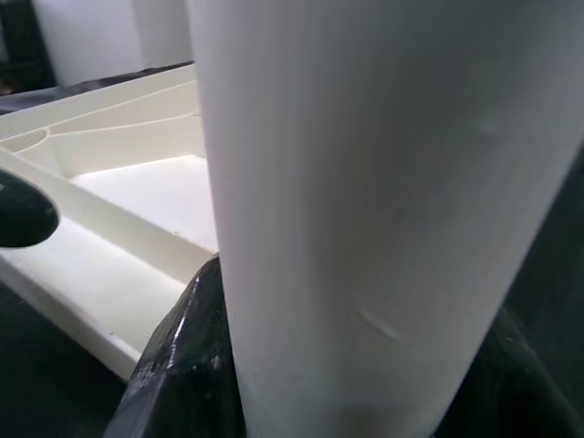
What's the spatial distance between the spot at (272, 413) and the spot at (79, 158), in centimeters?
26.4 centimeters.
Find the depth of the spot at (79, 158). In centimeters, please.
26.4 centimeters.
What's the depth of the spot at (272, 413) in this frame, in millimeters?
59 millimeters.
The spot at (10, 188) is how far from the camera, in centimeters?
8.9 centimeters.
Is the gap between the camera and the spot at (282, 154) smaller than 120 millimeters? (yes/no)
Yes.
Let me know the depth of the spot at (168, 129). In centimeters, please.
28.4 centimeters.
